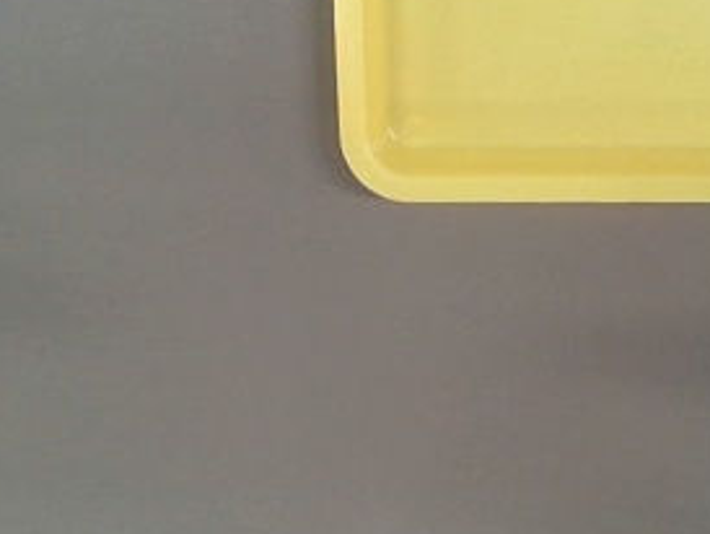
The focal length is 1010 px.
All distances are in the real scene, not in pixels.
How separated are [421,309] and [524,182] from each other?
102 millimetres

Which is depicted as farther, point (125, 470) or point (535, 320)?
point (125, 470)

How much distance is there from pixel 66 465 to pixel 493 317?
28.6 cm

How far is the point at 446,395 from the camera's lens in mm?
601

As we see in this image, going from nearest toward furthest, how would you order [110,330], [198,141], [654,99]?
1. [654,99]
2. [198,141]
3. [110,330]

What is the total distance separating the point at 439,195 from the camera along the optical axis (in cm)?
53.8

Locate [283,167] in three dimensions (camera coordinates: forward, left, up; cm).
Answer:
(56.8, 3.9, 5.6)

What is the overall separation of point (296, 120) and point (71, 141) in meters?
0.13

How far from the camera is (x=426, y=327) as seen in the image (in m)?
0.59

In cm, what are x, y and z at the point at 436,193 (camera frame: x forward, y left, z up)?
(53.8, -4.4, 4.0)

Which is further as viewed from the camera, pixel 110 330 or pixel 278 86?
pixel 110 330

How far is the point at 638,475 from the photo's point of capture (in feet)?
1.98

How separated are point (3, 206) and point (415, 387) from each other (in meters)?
0.26

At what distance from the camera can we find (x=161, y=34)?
552 mm

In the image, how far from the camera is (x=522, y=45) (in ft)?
1.75

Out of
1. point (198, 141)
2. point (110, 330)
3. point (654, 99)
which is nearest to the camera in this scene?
point (654, 99)

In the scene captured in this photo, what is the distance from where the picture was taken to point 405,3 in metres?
0.53

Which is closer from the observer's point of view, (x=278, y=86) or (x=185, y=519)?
(x=278, y=86)

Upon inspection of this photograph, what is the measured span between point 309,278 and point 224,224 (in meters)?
0.06

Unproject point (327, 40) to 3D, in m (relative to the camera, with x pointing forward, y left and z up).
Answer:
(0.542, 0.014, 0.122)

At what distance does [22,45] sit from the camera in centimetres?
56.3

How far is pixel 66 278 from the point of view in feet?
1.99

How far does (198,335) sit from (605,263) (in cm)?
24.3
